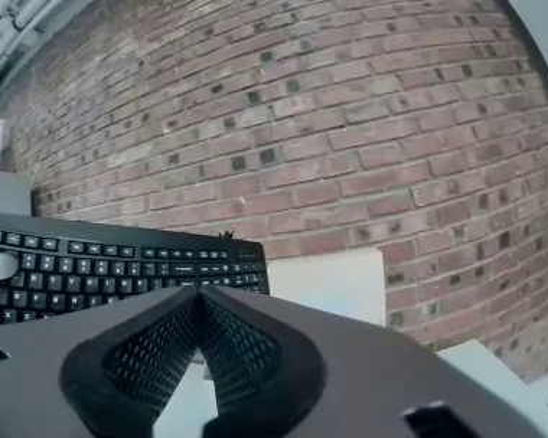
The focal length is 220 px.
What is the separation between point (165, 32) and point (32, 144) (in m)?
0.948

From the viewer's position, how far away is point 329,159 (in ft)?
1.811

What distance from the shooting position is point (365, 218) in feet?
1.825

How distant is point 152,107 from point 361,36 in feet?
2.277

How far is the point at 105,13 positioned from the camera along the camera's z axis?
0.557 meters

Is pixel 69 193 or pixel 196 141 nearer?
pixel 196 141

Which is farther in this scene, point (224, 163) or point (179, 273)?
point (224, 163)

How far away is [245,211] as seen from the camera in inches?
22.72

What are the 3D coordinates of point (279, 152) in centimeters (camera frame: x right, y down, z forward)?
(1.8, -17.2, 56.0)

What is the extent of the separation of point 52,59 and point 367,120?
1595 mm

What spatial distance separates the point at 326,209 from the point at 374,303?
235 mm

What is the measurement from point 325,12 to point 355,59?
0.633ft

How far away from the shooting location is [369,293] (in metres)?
0.466

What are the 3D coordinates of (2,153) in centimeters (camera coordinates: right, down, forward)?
(-170.8, -34.5, 65.6)

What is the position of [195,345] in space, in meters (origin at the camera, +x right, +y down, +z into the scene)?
(-0.037, 0.069, 0.106)

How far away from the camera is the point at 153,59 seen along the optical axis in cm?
56.1

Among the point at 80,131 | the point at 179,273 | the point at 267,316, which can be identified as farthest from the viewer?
the point at 80,131

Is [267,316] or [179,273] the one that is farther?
[179,273]

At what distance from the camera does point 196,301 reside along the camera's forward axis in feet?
0.339

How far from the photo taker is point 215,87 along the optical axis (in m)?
0.556

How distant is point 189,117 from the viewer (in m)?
0.570

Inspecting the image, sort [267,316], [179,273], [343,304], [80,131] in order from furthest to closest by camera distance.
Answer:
[80,131]
[343,304]
[179,273]
[267,316]

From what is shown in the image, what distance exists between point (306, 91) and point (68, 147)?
3.151ft
